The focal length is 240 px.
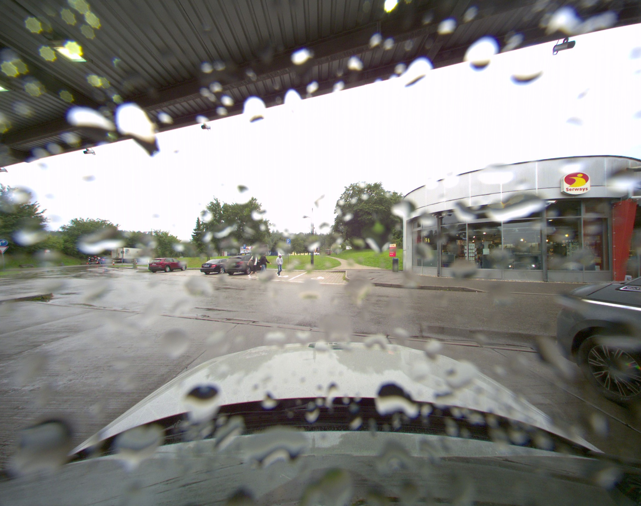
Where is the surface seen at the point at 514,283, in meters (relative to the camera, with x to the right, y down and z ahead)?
(8.17, 1.37, 10.34)

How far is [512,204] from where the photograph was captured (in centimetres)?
1148

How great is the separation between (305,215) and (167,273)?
16.1 m

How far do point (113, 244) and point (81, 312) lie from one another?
85.6 meters

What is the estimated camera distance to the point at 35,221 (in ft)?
137

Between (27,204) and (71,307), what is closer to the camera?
(71,307)

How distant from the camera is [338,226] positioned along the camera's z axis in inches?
1842

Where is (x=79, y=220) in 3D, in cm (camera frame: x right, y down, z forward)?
(-5648, -715, 5522)

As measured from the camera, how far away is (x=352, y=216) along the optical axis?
4107cm

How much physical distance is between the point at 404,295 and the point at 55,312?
1053 cm

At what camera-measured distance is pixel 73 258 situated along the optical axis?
52.9 m

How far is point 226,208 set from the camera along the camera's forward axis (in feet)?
166

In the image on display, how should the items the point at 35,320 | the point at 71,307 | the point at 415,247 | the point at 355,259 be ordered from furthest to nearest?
the point at 355,259
the point at 415,247
the point at 71,307
the point at 35,320

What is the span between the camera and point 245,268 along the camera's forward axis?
20.0m

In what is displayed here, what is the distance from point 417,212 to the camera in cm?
1510

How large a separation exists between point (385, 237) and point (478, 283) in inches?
1214

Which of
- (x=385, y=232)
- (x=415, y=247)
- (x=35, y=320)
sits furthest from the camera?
(x=385, y=232)

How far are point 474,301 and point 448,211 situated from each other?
24.3 feet

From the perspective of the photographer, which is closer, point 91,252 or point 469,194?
point 469,194

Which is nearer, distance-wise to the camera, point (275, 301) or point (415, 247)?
point (275, 301)

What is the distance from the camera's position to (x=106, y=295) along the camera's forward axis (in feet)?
31.3

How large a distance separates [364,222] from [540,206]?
3315 cm

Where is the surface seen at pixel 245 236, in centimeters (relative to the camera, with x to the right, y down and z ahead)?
(-1678, -309, 5065)
